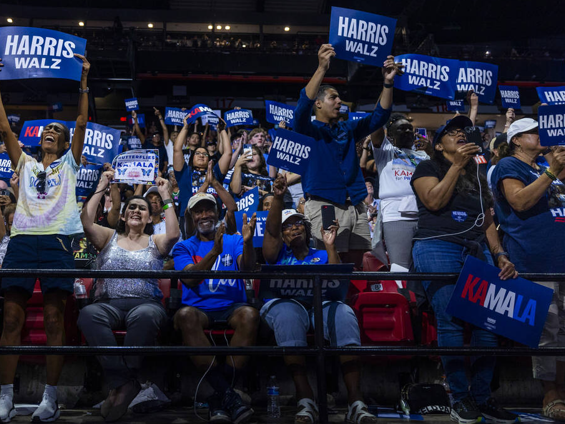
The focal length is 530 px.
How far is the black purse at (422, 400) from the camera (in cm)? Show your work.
Opposite edges: (401, 399), (449, 398)
Physical size ≈ 31.9 cm
Size in pixels = √((449 - 401)² + (399 - 398)²) = 48 px
Depth = focal length · physical size / size in pixels = 530 · 31.9 / 48 = 352.2 cm
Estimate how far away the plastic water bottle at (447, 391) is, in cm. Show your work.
Opposite edges: (441, 376), (451, 405)
Physical size ≈ 21.9 cm
Size in pixels = √((451 - 441)² + (405 - 376)²) = 31 px
Depth = focal length · physical size / size in pixels = 530 · 21.9 / 31 = 374.4 cm
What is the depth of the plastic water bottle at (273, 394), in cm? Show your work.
Opposite edges: (272, 375), (274, 418)
Physical size ≈ 28.8 cm
Size in pixels = √((274 - 272)² + (418 - 375)²) = 43 px
Depth = focal length · physical size / size in pixels = 530 · 28.8 / 43 = 355.0 cm
